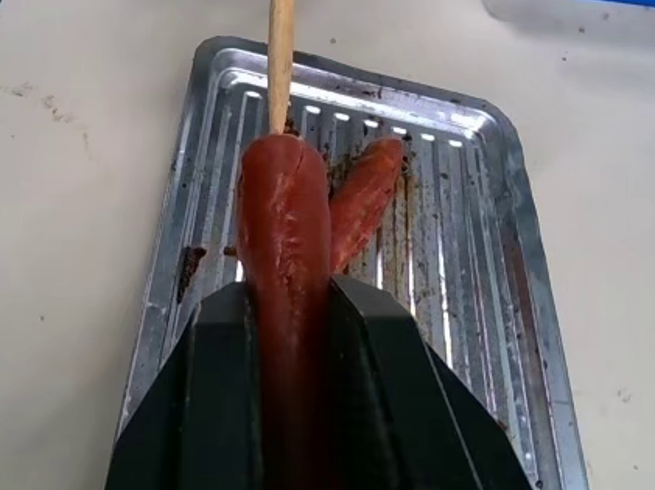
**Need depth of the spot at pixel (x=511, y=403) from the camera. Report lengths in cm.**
20.1

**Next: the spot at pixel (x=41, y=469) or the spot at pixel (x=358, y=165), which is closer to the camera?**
spot at pixel (x=41, y=469)

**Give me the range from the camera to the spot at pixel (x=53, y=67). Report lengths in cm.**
21.7

